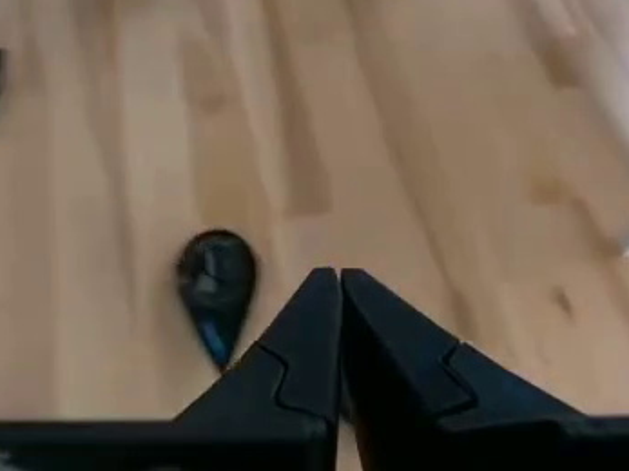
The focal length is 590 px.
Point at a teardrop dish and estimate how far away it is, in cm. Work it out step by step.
Location: (214, 279)
Edge pixels: (182, 300), (251, 300)
Span in the image = 251 − 182 = 69 px
Actual span ≈ 3.9 cm
Distance from the camera = focal length × actual span / span in the image = 590 × 3.9 / 69 = 33.3 cm
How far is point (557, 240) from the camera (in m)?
0.390
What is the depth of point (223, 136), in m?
0.413
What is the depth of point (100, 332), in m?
0.338
